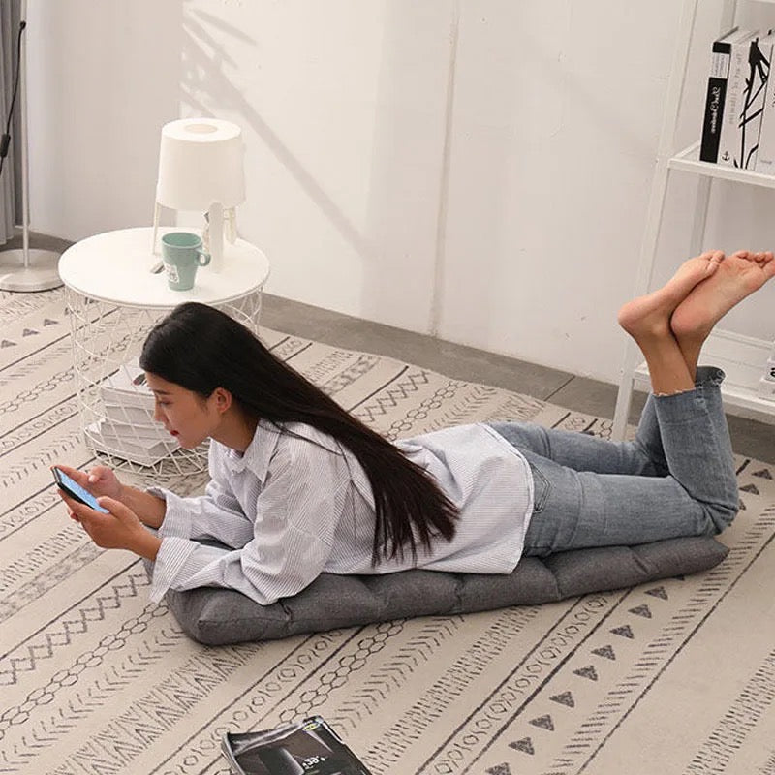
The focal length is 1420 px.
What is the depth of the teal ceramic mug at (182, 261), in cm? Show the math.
Endpoints: (185, 231), (185, 291)
True size ~ 11.7 cm
Size in the image = 291 - 231 = 60 px
Depth = focal length * true size / size in the image = 1420 * 11.7 / 60 = 276.9 cm
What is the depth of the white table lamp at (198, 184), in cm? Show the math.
Endpoints: (227, 120), (214, 268)
True size ~ 29.4 cm
Size in the image = sqrt((227 - 214)**2 + (268 - 120)**2) = 149 px
Depth = focal length * true size / size in the image = 1420 * 29.4 / 149 = 280.2 cm
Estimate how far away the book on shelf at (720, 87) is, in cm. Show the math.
Endpoints: (730, 30), (702, 161)
True size ~ 26.0 cm
Size in the image = sqrt((730 - 702)**2 + (161 - 30)**2) = 134 px
Depth = focal length * true size / size in the image = 1420 * 26.0 / 134 = 275.5 cm
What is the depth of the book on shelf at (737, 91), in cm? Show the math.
Endpoints: (745, 31), (727, 166)
True size ~ 26.4 cm
Size in the image = sqrt((745 - 727)**2 + (166 - 31)**2) = 136 px
Depth = focal length * true size / size in the image = 1420 * 26.4 / 136 = 275.6 cm
